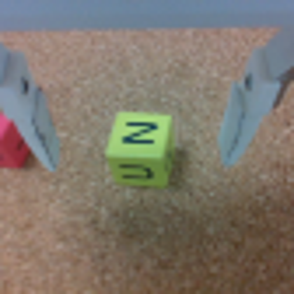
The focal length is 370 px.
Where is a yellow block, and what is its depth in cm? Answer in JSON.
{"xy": [141, 148], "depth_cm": 20.9}
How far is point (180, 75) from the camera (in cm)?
29.4
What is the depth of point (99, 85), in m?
0.297
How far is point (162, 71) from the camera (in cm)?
29.9
